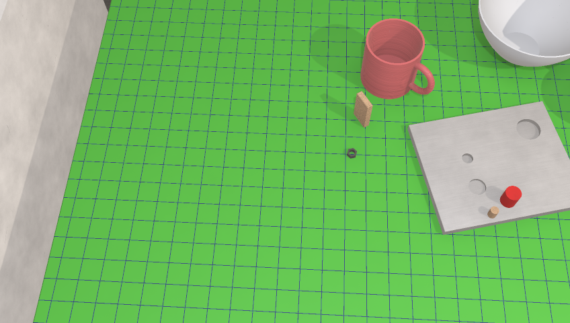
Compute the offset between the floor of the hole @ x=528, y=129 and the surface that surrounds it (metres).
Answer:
0.007 m
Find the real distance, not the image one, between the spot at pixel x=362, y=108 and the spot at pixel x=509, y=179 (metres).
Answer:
0.227 m
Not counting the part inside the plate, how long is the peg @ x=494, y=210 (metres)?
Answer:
0.016 m
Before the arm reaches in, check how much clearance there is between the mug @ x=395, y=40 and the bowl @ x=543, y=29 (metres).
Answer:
0.090 m
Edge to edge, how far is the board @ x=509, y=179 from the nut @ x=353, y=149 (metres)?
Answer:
0.084 m
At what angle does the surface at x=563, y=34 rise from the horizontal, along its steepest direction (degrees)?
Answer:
54 degrees
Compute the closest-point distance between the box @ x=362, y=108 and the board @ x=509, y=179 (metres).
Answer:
0.057 m
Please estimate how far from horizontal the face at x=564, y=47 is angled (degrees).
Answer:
55 degrees
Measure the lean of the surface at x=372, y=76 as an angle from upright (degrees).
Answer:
0 degrees
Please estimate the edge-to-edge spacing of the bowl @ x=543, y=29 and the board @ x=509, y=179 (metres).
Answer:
0.052 m
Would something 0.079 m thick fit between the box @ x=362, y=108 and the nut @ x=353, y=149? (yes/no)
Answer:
no
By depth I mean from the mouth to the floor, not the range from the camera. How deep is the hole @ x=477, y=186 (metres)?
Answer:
0.004 m
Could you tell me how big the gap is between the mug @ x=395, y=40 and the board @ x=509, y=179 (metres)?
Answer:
0.040 m
